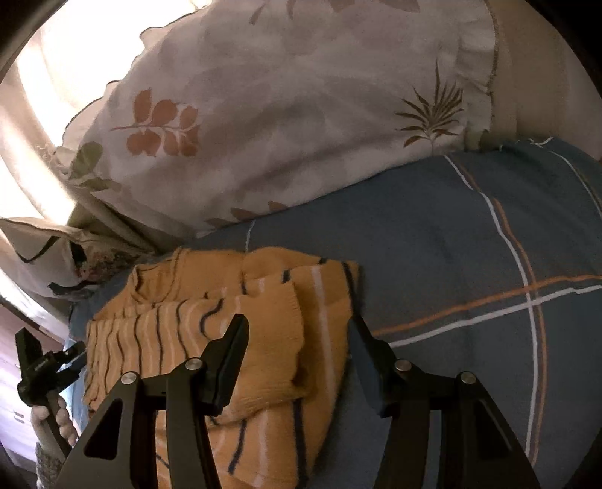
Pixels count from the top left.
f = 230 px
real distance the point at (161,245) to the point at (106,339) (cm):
18
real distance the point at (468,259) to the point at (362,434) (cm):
12
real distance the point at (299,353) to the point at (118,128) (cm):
23
